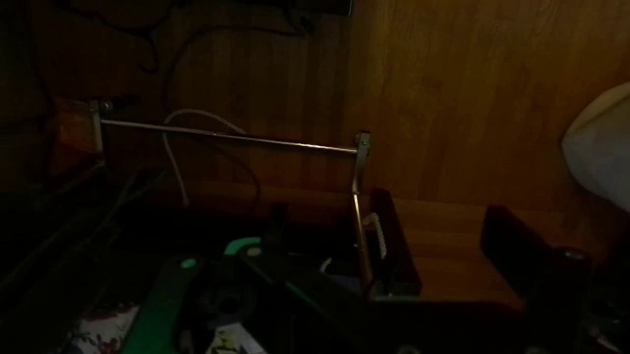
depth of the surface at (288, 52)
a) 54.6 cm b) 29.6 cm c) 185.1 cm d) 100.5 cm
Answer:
d) 100.5 cm
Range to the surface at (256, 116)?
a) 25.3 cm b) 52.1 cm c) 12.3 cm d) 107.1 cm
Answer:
d) 107.1 cm
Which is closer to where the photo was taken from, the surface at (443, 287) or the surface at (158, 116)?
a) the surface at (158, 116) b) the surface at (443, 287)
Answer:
a) the surface at (158, 116)
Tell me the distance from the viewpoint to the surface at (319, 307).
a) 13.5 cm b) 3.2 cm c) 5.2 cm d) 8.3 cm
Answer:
d) 8.3 cm
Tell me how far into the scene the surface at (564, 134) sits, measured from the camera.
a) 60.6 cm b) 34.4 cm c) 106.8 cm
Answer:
c) 106.8 cm
